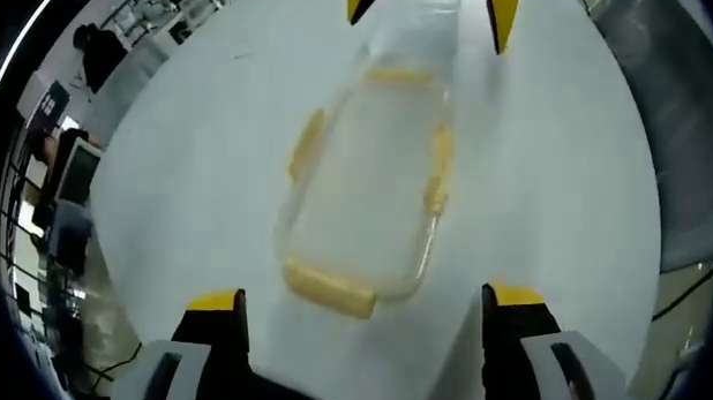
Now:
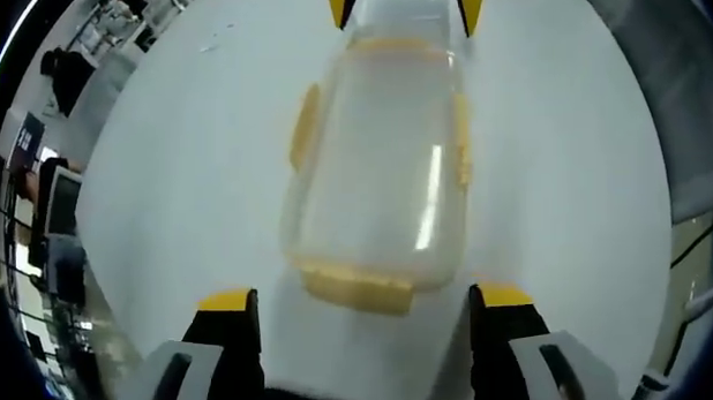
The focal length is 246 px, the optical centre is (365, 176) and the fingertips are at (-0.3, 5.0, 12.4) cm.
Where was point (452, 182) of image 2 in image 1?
[427, 208]
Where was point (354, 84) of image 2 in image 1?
[359, 110]
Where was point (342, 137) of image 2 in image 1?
[338, 158]
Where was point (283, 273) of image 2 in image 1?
[273, 272]
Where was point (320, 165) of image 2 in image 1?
[315, 180]
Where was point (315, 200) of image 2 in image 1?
[307, 210]
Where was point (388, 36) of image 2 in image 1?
[398, 67]
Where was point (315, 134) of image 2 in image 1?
[315, 152]
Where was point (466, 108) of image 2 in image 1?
[450, 144]
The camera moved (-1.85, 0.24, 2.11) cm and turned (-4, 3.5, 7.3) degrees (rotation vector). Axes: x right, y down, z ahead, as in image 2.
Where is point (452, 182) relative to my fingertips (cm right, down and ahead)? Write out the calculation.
In image 1: (427, 208)
Lens distortion: small
Without the rotation = (427, 208) rotated by (4, -3.5, -7.3) degrees = (413, 183)
Shift in x = 413 − 452 = -39 px
Pixels from centre = 413 − 365 = 48 px
Depth = (focal length × move right − pixels from centre × move ahead) / shift = (246 × (-1.85) − 48 × 2.11) / (-39) = (-455.1 − 101.28) / (-39) = -556.38 / (-39) = 14.3 cm
Right of the camera ≈ 5.3 cm
Down from the camera ≈ 0.4 cm
Offset = (right, down, depth) − fingertips = (5.3, 0.4, 14.3) − (-0.3, 5.0, 12.4) = (5.6, -4.6, 1.9) cm
Would closing now pinch that exact spot? no
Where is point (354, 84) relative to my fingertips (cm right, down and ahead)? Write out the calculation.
In image 1: (359, 110)
Lens distortion: small
Without the rotation = (359, 110) rotated by (4, -3.5, -7.3) degrees = (334, 93)
Shift in x = 334 − 354 = -20 px
Pixels from centre = 334 − 365 = -31 px
Depth = (focal length × move right − pixels from centre × move ahead) / shift = (246 × (-1.85) − (-31) × 2.11) / (-20) = (-455.1 − (-65.41)) / (-20) = -389.69 / (-20) = 19.5 cm
Right of the camera ≈ -0.9 cm
Down from the camera ≈ -7.6 cm
Offset = (right, down, depth) − fingertips = (-0.9, -7.6, 19.5) − (-0.3, 5.0, 12.4) = (-0.6, -12.6, 7.1) cm
Would closing now pinch that exact spot? no
